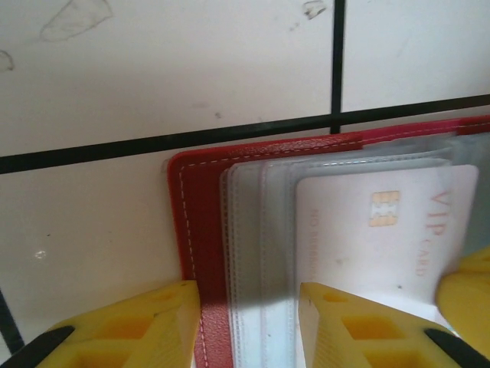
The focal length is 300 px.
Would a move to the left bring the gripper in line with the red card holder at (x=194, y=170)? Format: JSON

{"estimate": true}

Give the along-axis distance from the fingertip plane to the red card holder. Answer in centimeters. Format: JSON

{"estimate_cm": 0.6}

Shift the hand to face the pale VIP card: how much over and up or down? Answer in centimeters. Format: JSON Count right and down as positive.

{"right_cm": 4.2, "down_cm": -1.6}

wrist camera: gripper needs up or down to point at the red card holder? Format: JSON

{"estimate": "up"}

